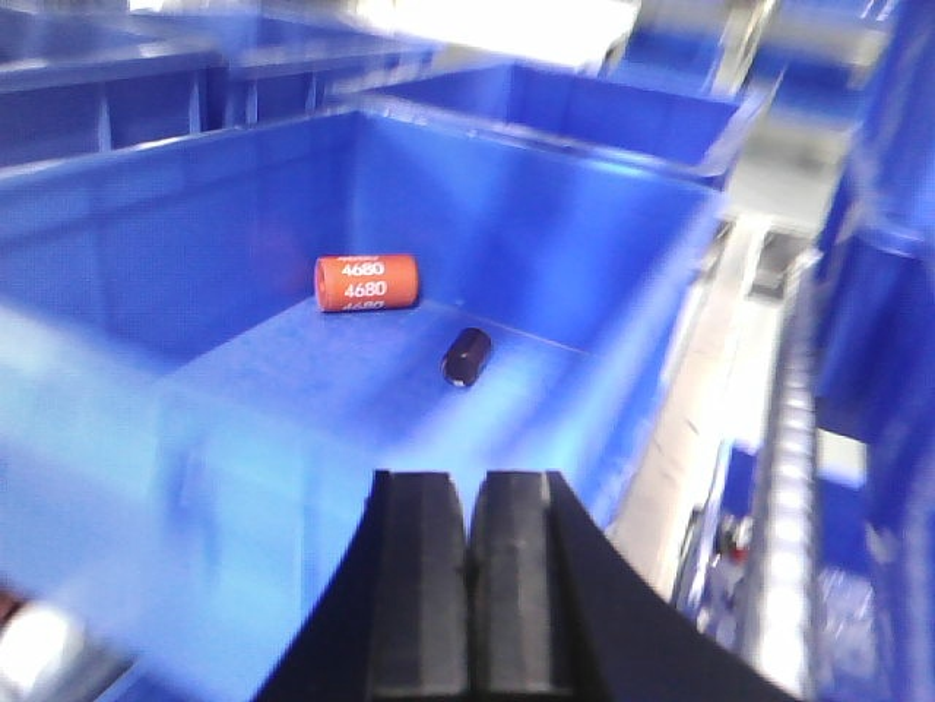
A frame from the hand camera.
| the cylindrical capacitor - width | 3.0 centimetres. |
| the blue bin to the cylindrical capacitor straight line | 21.8 centimetres. |
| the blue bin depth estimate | 45.4 centimetres. |
